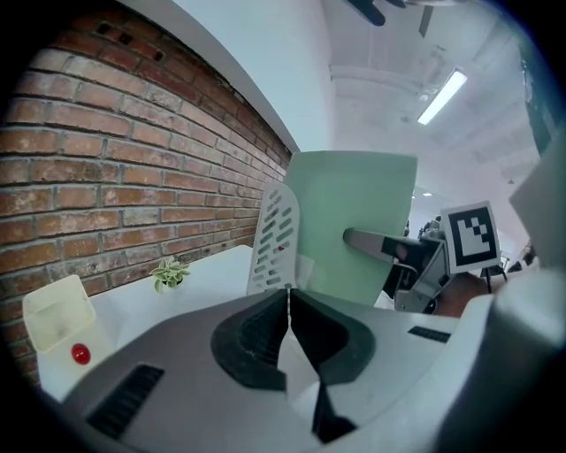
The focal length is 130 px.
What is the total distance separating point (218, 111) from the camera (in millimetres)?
398

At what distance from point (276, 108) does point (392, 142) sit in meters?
3.275

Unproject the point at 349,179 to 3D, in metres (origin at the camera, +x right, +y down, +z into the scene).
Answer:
(0.099, -0.068, 0.190)

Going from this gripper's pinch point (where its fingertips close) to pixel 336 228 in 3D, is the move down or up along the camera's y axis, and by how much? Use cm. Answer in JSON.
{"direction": "up", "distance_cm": 4.5}

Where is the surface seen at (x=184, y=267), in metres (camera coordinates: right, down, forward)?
(-0.254, 0.112, 0.281)

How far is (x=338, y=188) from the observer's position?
0.651ft

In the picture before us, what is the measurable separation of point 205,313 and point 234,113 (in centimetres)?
69.1

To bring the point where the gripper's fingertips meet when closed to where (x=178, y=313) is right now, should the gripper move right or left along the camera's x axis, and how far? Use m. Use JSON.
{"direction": "left", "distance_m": 0.244}

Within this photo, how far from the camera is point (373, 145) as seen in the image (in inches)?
95.69

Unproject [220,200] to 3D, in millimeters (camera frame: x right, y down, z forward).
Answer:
(-293, -103, 565)

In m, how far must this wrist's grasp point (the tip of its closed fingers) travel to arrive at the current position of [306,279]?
0.105

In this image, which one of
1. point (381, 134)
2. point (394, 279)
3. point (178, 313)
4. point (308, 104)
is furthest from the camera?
point (381, 134)

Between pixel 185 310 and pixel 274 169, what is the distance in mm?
945

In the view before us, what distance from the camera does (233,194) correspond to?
2.081 feet

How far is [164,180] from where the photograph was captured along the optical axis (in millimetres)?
315

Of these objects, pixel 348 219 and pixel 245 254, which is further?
pixel 245 254

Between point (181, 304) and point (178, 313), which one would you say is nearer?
point (178, 313)

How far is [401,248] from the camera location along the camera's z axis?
0.387 feet

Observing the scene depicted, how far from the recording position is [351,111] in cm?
203.8

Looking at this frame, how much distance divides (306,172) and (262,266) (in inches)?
8.17

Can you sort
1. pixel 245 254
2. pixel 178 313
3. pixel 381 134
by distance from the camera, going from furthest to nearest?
pixel 381 134 > pixel 245 254 > pixel 178 313

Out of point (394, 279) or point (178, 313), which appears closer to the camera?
point (394, 279)

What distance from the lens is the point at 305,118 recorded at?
845 mm

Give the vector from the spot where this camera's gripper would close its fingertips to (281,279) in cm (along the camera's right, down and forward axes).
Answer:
(-1.5, 5.0, 12.7)

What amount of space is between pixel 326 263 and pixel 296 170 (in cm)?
16.7

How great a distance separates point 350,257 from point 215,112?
0.628 meters

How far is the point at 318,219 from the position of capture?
21.0 cm
